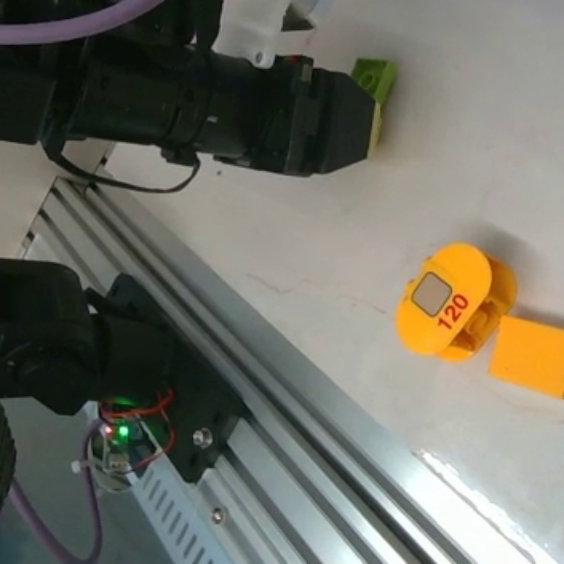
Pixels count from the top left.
The picture puts the small orange-yellow brick at [539, 355] at a depth of 11.7 inches.
The lateral correction needed for the small orange-yellow brick at [539, 355] is to the right.
